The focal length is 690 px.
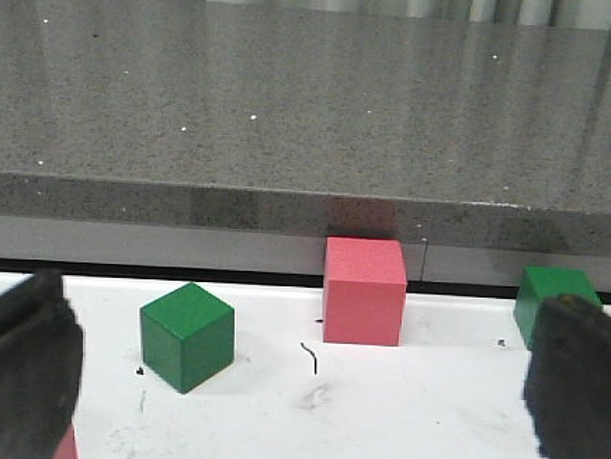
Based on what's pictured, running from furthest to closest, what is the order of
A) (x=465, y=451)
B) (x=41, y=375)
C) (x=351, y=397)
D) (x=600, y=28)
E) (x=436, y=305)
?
(x=600, y=28) → (x=436, y=305) → (x=351, y=397) → (x=465, y=451) → (x=41, y=375)

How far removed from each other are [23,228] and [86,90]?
197 millimetres

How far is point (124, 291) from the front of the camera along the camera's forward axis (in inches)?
23.16

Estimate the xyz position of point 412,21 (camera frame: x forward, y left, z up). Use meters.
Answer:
(1.067, -0.169, 0.329)

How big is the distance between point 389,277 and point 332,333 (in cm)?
6.5

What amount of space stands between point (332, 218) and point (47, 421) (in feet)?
1.574

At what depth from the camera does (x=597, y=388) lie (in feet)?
0.290

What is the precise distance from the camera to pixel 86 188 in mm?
563

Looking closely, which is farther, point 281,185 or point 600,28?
point 600,28

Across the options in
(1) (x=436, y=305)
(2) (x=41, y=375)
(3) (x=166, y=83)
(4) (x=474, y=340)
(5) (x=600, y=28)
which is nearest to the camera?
(2) (x=41, y=375)

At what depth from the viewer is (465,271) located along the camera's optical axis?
59.9 centimetres

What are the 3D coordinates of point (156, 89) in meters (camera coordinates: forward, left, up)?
(0.738, 0.161, 0.152)

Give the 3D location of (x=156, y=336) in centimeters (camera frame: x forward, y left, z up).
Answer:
(48.9, 10.3, -7.3)

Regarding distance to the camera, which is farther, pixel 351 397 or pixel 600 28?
pixel 600 28

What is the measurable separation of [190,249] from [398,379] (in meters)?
0.207

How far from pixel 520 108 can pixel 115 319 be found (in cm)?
48.0

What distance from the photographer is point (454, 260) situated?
592 millimetres

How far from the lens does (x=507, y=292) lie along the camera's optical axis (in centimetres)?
61.0

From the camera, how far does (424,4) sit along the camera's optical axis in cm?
109.4

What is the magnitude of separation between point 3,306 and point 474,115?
0.690 metres

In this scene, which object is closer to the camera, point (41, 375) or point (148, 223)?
point (41, 375)

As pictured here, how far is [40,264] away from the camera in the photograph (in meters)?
0.608

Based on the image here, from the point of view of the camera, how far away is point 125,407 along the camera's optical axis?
0.480 m
